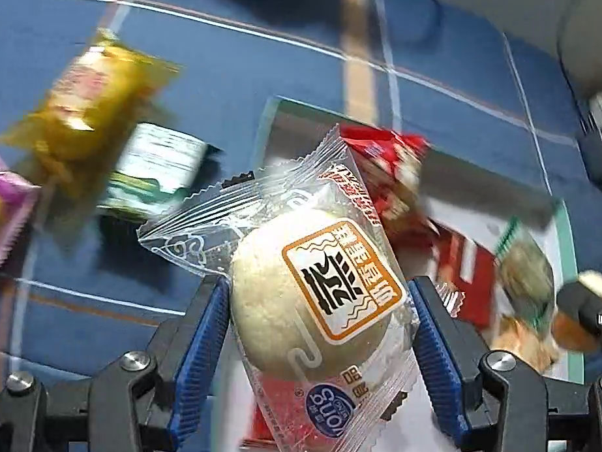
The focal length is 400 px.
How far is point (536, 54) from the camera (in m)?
0.514
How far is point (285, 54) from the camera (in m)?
0.316
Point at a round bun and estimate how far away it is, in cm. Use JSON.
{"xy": [269, 306], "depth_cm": 10.4}
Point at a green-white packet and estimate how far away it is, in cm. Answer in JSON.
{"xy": [157, 165], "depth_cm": 21.3}
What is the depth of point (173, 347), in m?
0.083
